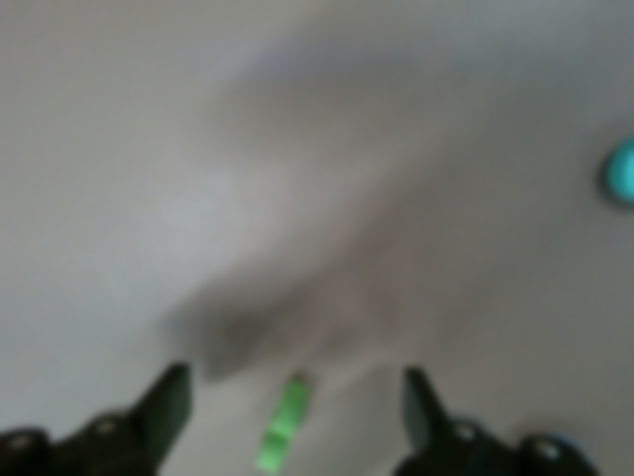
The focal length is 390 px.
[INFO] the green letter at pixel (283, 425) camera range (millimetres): 145
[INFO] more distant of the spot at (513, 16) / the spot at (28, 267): spot at (28, 267)
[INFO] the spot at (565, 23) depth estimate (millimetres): 130
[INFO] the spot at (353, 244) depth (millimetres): 148
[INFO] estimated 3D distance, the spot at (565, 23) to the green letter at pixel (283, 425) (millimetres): 174
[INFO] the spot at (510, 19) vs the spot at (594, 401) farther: spot at (594, 401)
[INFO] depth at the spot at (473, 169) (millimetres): 141
